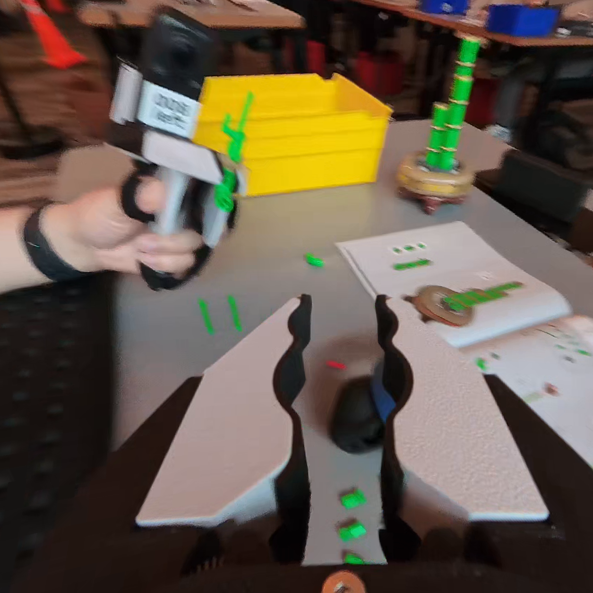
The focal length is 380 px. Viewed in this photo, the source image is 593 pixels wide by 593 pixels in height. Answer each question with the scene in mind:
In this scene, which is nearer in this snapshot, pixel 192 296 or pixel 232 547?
pixel 232 547

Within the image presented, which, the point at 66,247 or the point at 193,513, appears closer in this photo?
the point at 193,513

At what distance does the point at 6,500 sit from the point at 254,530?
230mm

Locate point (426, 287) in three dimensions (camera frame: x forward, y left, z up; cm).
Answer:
(38.0, -13.6, 0.8)

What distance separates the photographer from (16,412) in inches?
10.67

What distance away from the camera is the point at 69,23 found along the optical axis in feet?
16.436

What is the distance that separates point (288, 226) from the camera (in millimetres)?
493

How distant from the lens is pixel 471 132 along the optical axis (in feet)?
2.518

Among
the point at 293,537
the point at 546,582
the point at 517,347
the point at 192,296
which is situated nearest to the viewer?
the point at 546,582

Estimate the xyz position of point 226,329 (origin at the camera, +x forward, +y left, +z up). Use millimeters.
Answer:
(354, 60, -31)

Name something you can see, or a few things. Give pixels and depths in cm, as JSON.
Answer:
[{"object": "partly built green bamboo model", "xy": [449, 123], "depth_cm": 45.7}, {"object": "yellow bin", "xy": [304, 132], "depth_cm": 51.3}, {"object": "open instruction booklet", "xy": [461, 270], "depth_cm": 40.5}]

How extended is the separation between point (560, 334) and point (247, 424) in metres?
0.333

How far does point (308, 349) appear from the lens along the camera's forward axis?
32.8cm

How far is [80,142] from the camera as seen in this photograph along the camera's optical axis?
2.803m

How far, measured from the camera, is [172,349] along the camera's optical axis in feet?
1.106

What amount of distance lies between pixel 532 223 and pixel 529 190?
5.0 cm

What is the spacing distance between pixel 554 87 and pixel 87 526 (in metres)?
2.751

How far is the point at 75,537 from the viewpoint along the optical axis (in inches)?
2.48
